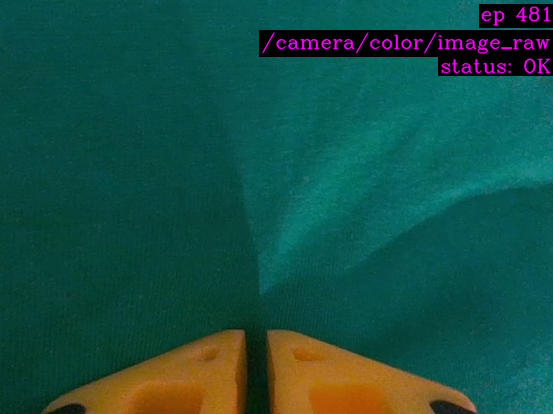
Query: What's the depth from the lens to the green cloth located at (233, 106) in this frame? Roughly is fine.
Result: I'd say 10 cm.
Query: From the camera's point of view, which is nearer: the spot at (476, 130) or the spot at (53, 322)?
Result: The nearer one is the spot at (53, 322).
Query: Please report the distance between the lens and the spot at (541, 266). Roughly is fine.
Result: Somewhere near 14 cm.
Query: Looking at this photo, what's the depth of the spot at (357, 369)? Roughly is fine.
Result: 7 cm, roughly.
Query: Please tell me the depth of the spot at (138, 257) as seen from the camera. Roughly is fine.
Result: The camera is 9 cm from the spot at (138, 257).
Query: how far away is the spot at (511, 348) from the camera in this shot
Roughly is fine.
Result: 13 cm or so.
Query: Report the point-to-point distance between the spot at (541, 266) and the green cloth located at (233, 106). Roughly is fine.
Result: 10 cm or so.
